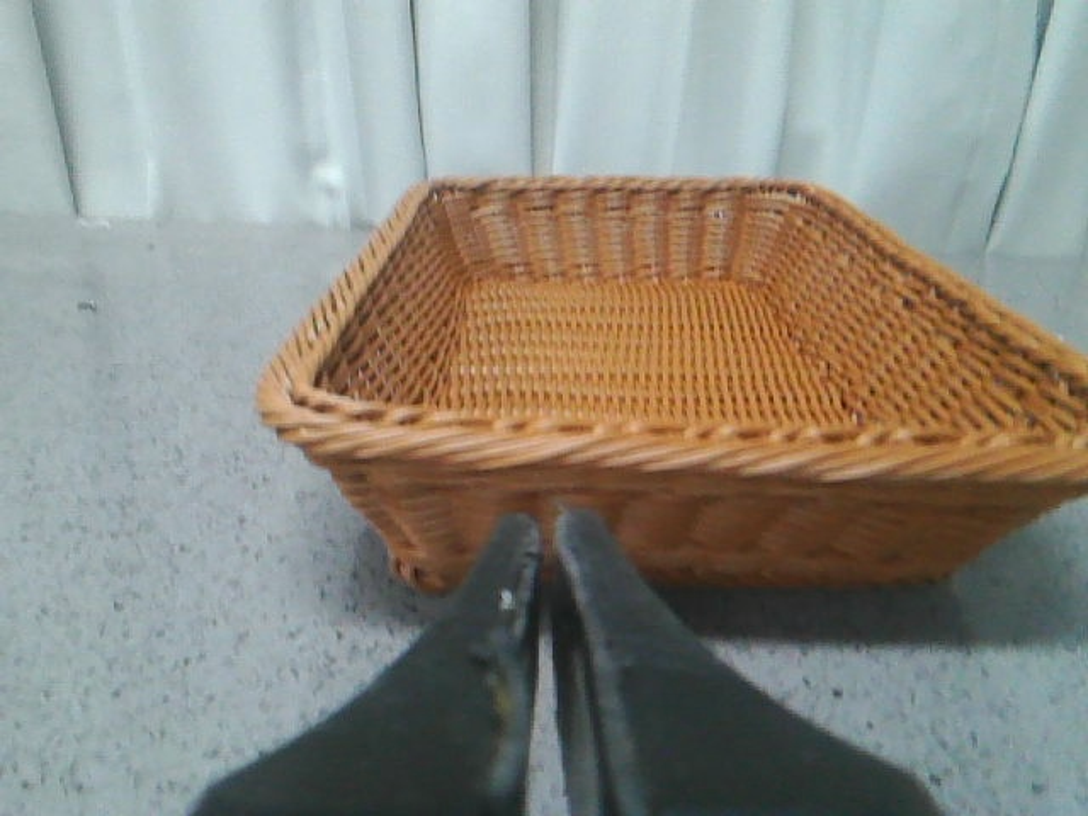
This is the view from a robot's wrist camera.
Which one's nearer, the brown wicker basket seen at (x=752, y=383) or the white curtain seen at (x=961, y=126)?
The brown wicker basket.
